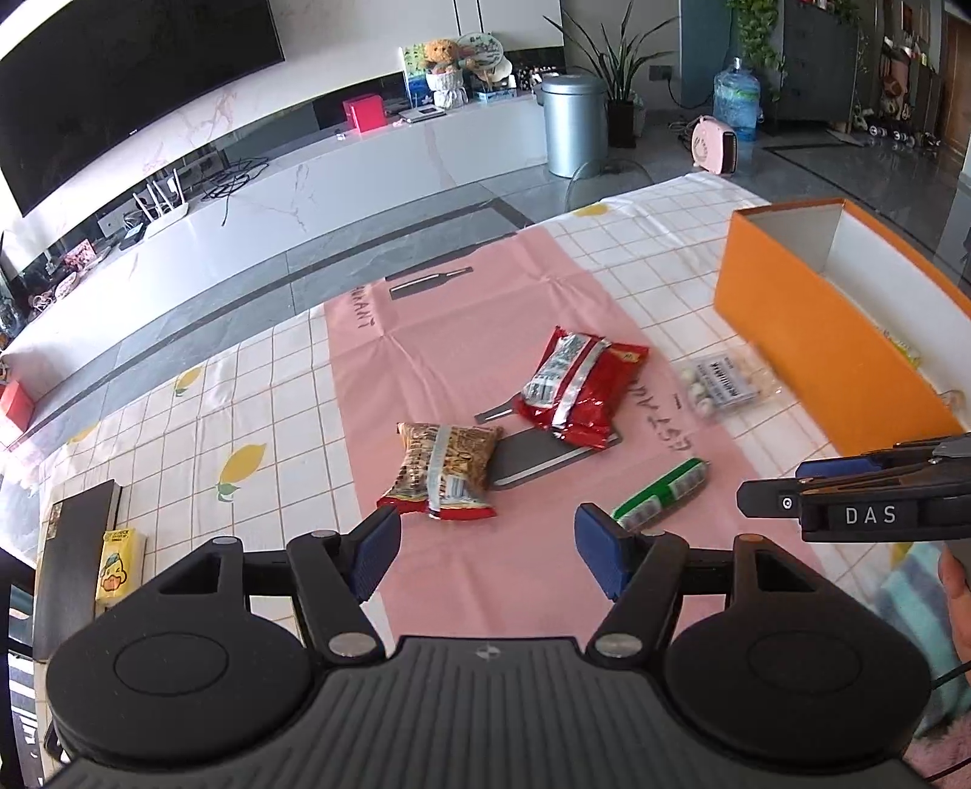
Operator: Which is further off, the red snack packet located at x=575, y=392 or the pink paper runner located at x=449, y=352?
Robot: The pink paper runner
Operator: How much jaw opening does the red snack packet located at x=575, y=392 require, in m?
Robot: 0.072 metres
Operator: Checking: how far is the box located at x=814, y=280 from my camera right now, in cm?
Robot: 27.8 centimetres
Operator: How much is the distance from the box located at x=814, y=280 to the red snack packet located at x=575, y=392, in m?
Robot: 0.220 metres
